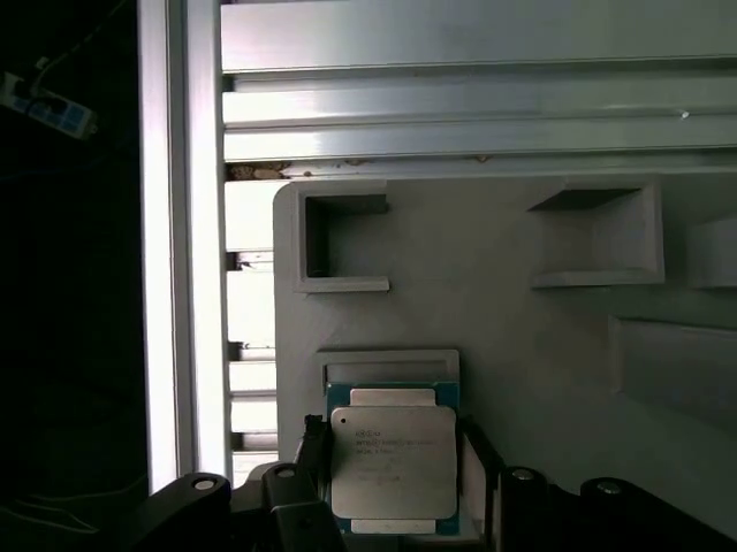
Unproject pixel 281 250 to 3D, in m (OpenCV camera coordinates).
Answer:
(-0.036, -0.015, 0.195)

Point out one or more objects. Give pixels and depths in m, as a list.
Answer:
- cpu (393,458): 0.150 m

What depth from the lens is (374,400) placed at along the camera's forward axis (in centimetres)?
15.6

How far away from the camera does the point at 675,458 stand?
19.0cm

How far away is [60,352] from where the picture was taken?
1.027 meters

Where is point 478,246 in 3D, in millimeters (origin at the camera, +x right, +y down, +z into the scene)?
(47, -16, 192)

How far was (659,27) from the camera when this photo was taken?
7.78 inches

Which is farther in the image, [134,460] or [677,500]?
[134,460]

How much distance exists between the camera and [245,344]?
20.2cm

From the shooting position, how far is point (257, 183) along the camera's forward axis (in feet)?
0.660

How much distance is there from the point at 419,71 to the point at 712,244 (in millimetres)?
140

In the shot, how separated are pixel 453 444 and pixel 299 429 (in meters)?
0.070

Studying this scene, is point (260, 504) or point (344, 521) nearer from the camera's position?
point (260, 504)

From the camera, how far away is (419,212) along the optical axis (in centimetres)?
19.3

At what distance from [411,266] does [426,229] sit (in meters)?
0.017

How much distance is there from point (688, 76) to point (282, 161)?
0.598 ft

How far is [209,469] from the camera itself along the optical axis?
201 millimetres

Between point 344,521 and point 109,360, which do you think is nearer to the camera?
point 344,521
